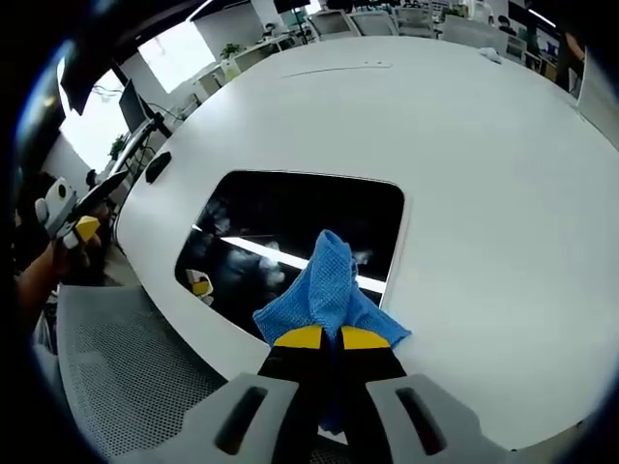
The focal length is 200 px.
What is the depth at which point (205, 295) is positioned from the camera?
172 millimetres

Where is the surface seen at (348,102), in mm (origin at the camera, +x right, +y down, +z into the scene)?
(45, -203, 265)

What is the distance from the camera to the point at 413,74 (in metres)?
0.282

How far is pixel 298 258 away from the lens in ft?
0.524

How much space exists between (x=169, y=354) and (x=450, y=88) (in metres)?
0.581

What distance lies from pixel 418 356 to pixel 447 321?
0.101 feet

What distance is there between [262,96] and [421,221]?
460 mm

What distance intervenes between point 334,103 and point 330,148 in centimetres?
12.2

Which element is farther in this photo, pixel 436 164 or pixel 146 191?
pixel 146 191

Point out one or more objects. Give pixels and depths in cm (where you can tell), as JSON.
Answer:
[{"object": "big white oval table", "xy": [483, 174], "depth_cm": 15.0}, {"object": "grey mesh chair", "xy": [126, 358]}, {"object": "bunched blue microfibre cleaning cloth", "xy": [327, 290], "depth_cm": 10.2}]

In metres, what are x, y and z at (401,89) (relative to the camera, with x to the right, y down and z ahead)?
(0.139, -0.244, 0.257)

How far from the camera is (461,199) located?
14.5cm

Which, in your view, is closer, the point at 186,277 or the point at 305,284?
the point at 305,284

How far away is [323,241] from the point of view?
0.369ft

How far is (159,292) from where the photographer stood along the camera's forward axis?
0.202 metres

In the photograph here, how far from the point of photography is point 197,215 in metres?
0.238

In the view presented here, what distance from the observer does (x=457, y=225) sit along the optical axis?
13.6 centimetres
